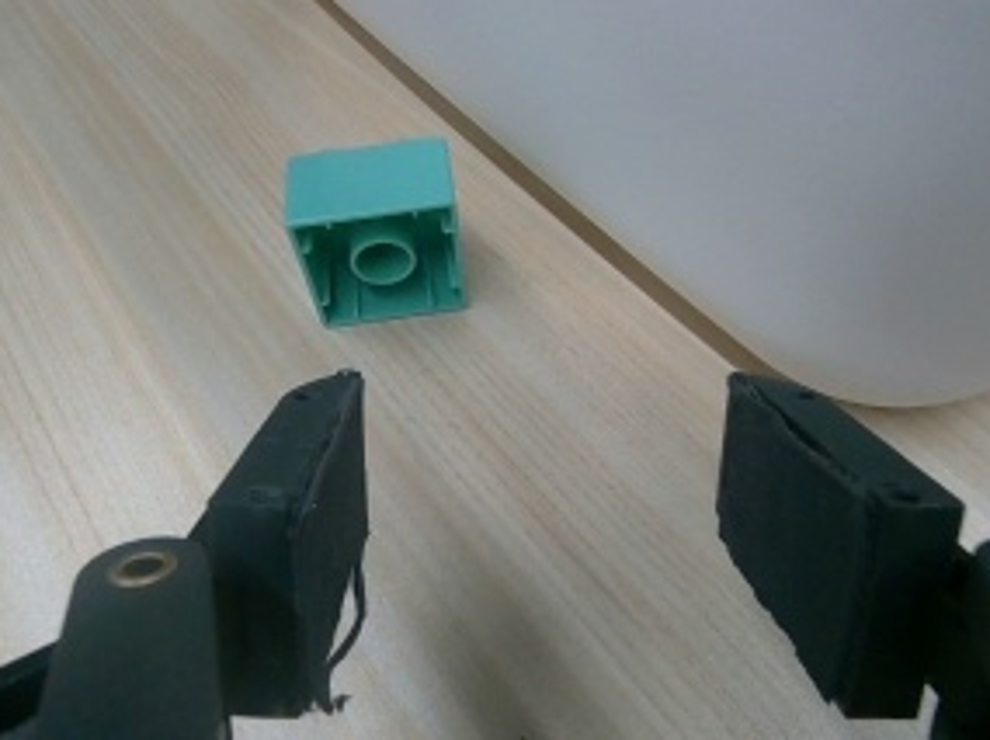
How wide should I open the fingers to get around the green toy brick? Give it in centimeters. Number only. Answer: 3.2
